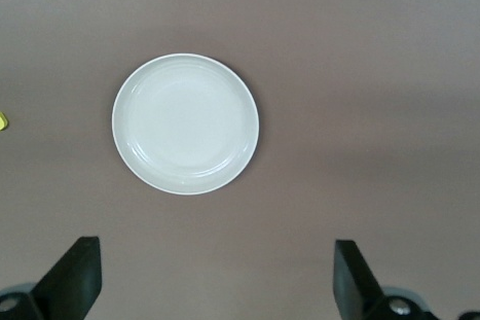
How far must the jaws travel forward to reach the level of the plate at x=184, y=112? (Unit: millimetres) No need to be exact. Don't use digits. Three hundred ninety-seven millimetres
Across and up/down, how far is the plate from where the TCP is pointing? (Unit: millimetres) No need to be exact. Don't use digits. Left seventy-three millimetres and up one millimetre
